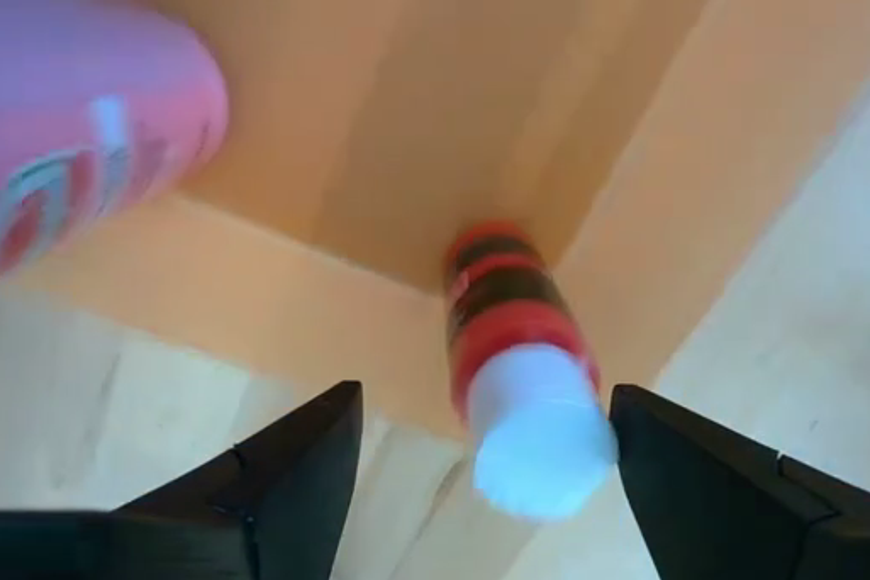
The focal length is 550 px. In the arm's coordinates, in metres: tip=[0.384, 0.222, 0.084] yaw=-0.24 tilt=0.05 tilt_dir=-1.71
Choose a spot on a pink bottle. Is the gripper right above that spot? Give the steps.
Pink bottle: at (58, 94)
Where the gripper would land: (484, 406)
Offset right in the picture ≈ -0.074 m
Offset up in the picture ≈ 0.059 m
Picture right, in the arm's axes = (cos(yaw), sin(yaw)) = (cos(-0.24), sin(-0.24)) = (0.971, -0.238)
Picture up, in the arm's axes = (-sin(yaw), cos(yaw)) = (0.238, 0.971)
Move = offset right × picture right + offset up × picture up = -0.074 × (0.971, -0.238) + 0.059 × (0.238, 0.971) = (-0.058, 0.075) m
Goal = tip + move = (0.384, 0.222) + (-0.058, 0.075) = (0.326, 0.297) m
Distance to move = √((-0.058)² + 0.075²) = 0.095 m
Lined up (within 0.02 m)? 0.095 ≥ 0.02, so no
